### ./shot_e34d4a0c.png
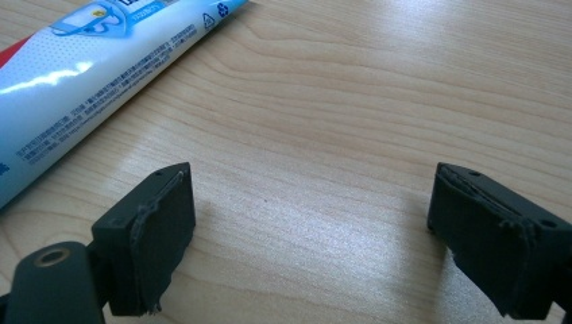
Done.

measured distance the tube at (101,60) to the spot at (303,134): 8 cm.
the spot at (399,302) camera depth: 9 cm.
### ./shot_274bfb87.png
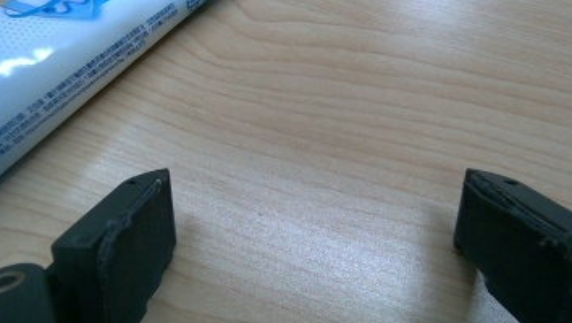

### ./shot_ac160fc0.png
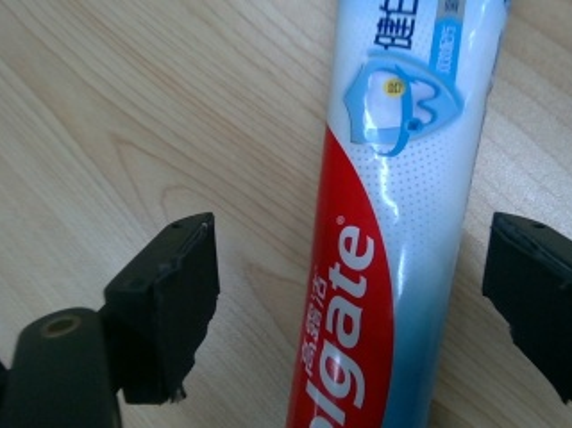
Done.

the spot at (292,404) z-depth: 10 cm.
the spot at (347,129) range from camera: 11 cm.
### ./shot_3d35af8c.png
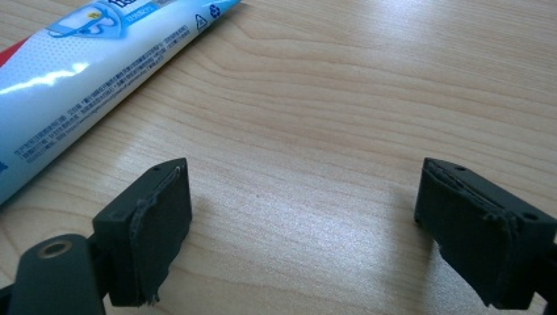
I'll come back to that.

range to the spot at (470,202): 7 cm.
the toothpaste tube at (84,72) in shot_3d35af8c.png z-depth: 11 cm.
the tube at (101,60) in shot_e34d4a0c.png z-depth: 11 cm.
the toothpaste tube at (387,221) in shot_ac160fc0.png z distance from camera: 10 cm.
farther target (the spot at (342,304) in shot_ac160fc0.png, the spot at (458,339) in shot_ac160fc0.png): The spot at (458,339) in shot_ac160fc0.png.
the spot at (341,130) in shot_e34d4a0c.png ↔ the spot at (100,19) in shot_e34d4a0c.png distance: 11 cm.
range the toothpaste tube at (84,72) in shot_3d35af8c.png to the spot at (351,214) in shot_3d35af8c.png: 11 cm.
